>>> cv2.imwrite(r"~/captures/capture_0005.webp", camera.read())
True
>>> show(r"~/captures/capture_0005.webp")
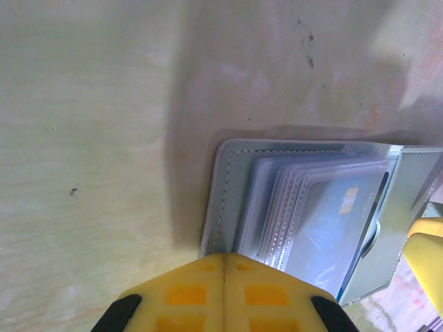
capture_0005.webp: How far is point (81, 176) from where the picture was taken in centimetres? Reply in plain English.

6.3 cm.

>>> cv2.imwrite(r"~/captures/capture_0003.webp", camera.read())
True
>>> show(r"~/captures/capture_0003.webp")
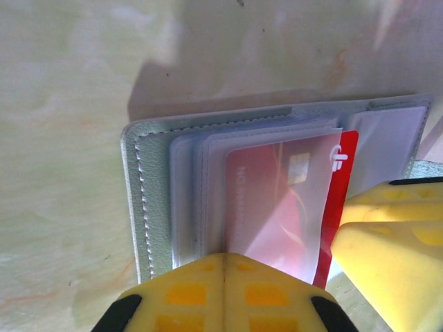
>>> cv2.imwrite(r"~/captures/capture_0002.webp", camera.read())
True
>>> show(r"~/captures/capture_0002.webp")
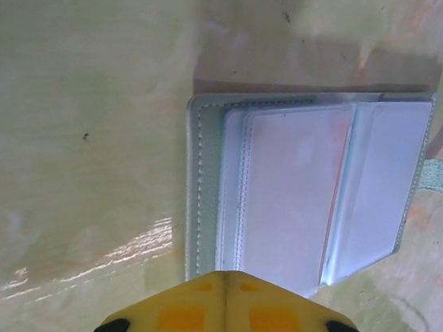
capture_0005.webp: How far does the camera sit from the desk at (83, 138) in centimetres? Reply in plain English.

It's about 6.0 cm away.

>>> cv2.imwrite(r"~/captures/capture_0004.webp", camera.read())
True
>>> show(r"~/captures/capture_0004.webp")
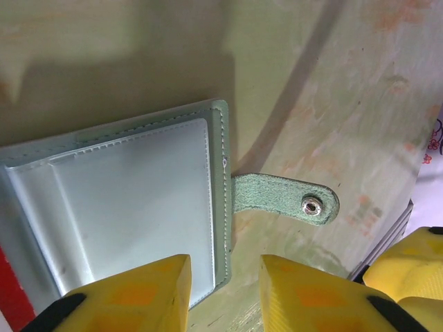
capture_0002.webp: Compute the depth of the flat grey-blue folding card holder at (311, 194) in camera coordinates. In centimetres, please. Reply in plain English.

The camera is 13.2 cm from the flat grey-blue folding card holder at (311, 194).

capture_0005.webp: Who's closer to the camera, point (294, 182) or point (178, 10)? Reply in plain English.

Point (178, 10), it seems.

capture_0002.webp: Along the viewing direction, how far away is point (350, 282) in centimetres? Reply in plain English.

19.7 cm.

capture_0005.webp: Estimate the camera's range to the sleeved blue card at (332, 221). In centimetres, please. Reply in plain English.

10.6 cm, roughly.

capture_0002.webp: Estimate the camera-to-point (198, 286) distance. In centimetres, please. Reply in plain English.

I'd say 8.0 cm.

